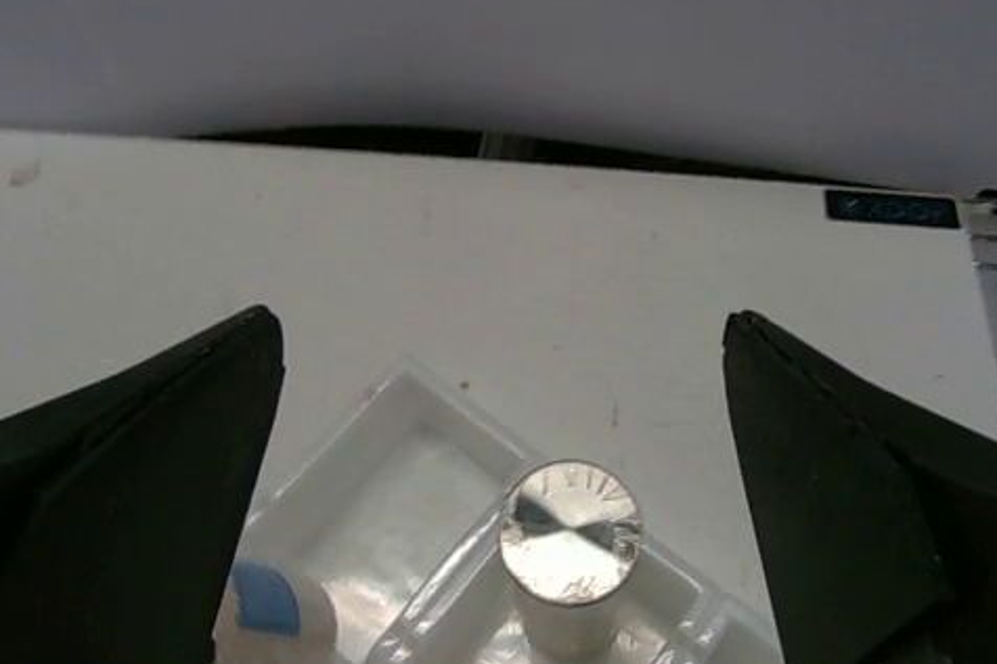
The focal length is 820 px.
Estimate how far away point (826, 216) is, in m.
0.684
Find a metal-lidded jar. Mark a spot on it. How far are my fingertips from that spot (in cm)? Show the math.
Where the fingertips would meet: at (501, 328), depth ≈ 14.9 cm
Metal-lidded jar: at (570, 526), depth ≈ 38.8 cm
Forward = object depth − fingertip depth = 38.8 − 14.9 = 23.9 cm
Right of the fingertips ≈ 2.2 cm
Down from the fingertips ≈ 12.1 cm
Straight-line distance = √(forward² + right² + down²) = √(23.9² + 2.2² + 12.1²) = 26.9 cm
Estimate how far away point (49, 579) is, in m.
0.080
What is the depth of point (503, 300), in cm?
64.8
